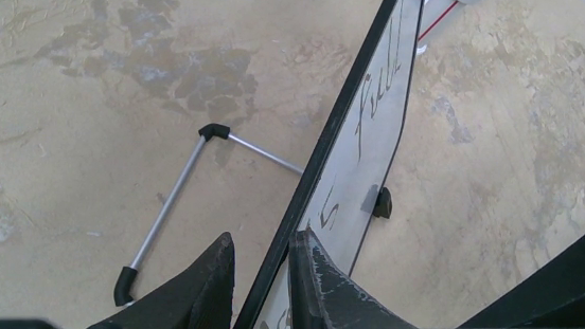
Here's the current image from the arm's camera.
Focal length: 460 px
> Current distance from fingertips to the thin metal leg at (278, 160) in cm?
23.9 cm
